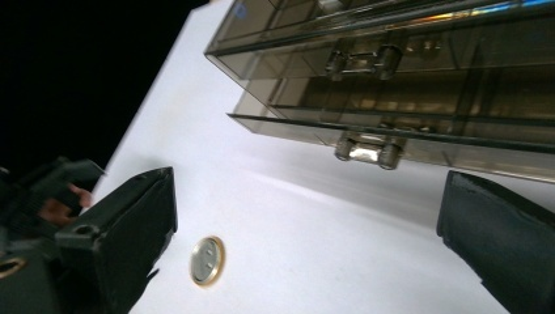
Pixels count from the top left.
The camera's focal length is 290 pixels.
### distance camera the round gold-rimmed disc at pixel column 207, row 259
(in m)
0.264 meters

